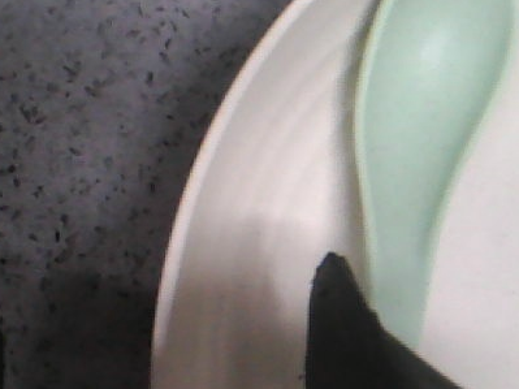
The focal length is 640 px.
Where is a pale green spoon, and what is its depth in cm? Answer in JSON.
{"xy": [439, 40], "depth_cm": 14.3}
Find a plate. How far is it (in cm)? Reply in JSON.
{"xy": [268, 203], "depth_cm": 13.9}
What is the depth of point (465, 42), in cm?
14.4
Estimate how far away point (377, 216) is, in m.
0.144
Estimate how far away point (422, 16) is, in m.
0.142
